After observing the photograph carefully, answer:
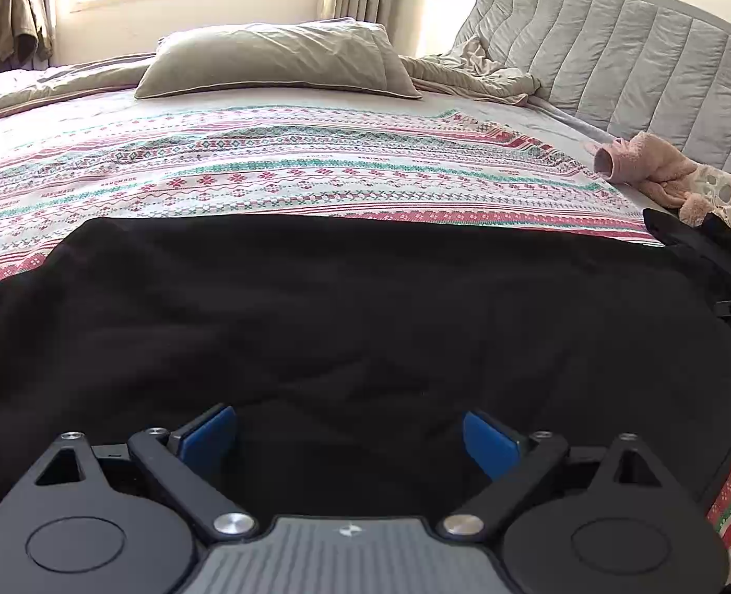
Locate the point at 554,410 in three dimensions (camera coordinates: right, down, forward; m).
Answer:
(0.095, 0.055, 0.171)

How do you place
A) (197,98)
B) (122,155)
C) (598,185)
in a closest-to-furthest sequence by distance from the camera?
1. (122,155)
2. (598,185)
3. (197,98)

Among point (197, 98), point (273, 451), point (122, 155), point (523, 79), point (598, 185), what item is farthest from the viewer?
point (523, 79)

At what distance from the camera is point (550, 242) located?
0.993ft

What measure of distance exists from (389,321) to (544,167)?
52.5cm

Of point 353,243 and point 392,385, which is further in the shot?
point 353,243

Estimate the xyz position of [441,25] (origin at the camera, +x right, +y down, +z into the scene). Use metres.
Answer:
(0.441, -1.540, 1.778)

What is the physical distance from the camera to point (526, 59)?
3.954 ft

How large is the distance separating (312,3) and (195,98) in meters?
1.944

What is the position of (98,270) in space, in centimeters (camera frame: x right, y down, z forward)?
(-14.4, -1.7, 17.4)

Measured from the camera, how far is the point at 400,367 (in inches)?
7.01

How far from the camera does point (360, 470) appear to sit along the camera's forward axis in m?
0.135

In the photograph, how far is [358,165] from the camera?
1.289 feet

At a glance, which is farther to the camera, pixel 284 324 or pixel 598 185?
pixel 598 185

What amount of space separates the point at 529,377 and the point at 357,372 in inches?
3.57

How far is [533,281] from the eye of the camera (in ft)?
0.848

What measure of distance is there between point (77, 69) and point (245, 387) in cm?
136.6

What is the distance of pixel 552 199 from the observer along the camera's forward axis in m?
0.448

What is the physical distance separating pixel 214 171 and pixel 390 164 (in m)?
0.194

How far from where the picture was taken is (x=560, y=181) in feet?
1.726

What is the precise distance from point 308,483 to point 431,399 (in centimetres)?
6.7

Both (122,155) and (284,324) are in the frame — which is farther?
(122,155)

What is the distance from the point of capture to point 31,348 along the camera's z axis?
130mm
